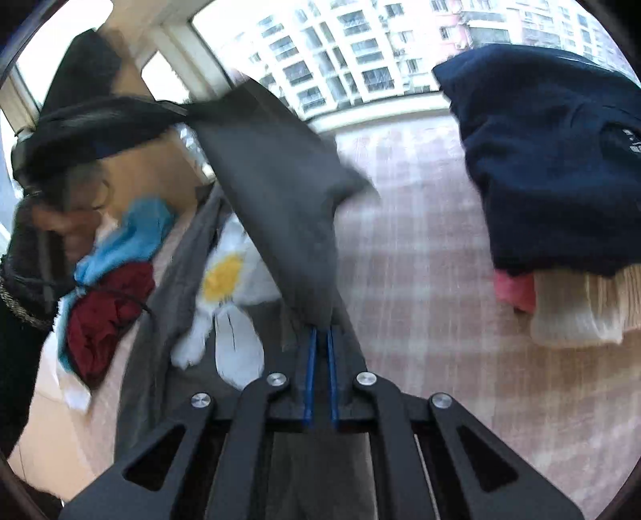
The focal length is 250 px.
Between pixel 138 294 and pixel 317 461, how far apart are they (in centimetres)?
35.2

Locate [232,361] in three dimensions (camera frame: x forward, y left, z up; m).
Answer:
(0.189, 0.074, -0.080)

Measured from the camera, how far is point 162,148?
1.047 ft

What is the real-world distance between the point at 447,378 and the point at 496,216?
0.10 metres

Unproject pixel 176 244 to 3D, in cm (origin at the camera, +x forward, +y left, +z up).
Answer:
(36.5, 24.3, 3.9)

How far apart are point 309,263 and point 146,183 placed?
0.47 metres

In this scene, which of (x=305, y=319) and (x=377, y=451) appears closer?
(x=377, y=451)

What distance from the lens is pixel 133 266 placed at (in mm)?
337

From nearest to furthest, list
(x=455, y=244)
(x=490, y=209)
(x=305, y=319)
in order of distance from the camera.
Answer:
(x=490, y=209) → (x=305, y=319) → (x=455, y=244)

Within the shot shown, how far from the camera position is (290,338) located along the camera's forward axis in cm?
17.8

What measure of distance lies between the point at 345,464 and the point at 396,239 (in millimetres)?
170

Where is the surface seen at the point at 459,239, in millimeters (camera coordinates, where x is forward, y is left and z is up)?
(170, -109, 21)

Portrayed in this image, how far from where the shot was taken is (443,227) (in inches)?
7.17

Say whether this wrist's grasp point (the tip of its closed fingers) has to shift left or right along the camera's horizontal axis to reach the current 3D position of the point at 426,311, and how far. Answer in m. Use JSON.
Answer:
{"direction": "right", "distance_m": 0.070}

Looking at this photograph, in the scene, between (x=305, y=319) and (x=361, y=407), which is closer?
(x=361, y=407)

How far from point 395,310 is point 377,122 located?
29.0 centimetres

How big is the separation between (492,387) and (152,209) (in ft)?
1.85

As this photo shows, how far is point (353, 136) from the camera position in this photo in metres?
0.32

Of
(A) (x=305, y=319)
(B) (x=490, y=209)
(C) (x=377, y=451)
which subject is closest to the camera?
(C) (x=377, y=451)

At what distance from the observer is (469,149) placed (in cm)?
10.1

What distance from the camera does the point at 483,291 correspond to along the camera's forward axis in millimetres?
142

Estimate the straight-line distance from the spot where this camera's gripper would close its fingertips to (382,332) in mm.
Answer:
51

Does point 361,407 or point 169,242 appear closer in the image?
point 361,407

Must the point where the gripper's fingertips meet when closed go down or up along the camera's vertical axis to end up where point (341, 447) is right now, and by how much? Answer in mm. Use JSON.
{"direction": "down", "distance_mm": 73}

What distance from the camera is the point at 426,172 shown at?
0.22 m

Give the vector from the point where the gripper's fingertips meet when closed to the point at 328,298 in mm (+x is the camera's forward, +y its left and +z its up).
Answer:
(-12, -3, 22)

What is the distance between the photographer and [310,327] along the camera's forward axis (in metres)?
0.12
